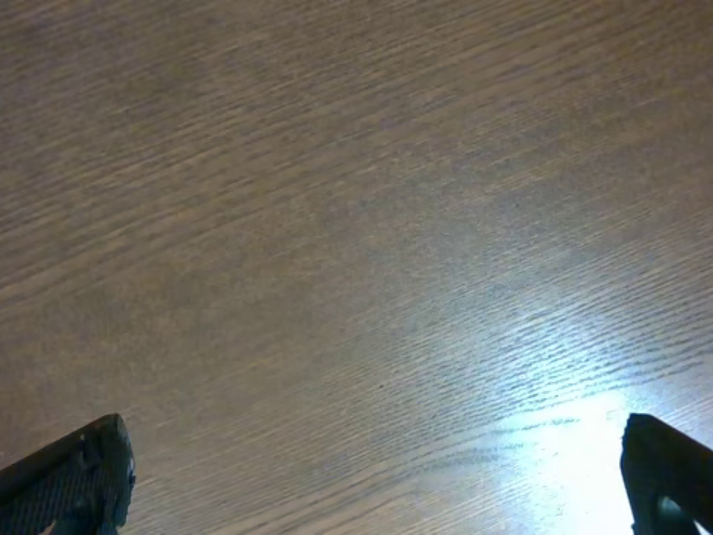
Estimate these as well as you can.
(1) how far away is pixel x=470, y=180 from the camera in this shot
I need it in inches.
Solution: That's 8.9 in.
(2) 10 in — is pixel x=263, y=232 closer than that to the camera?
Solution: Yes.
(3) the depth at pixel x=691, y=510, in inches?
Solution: The depth is 2.9 in.
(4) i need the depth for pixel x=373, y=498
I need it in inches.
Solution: About 10.1 in from the camera.
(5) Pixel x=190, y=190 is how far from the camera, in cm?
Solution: Roughly 21.3 cm from the viewpoint.
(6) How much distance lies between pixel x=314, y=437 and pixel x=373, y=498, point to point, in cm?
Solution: approx 4.9 cm
